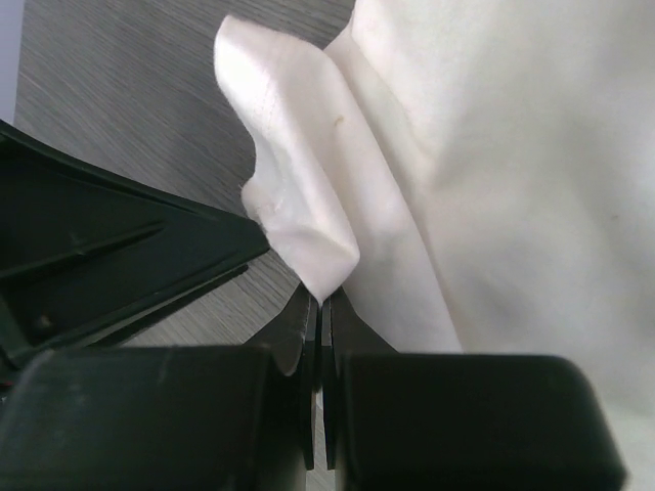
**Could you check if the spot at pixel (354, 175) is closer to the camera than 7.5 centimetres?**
no

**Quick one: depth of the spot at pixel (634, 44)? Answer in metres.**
~0.102 metres

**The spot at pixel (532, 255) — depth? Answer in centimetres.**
~11.9 centimetres

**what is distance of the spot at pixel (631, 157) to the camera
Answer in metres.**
~0.105 metres

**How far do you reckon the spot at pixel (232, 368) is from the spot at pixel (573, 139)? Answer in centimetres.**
~11.5 centimetres

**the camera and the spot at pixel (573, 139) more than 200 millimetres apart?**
no

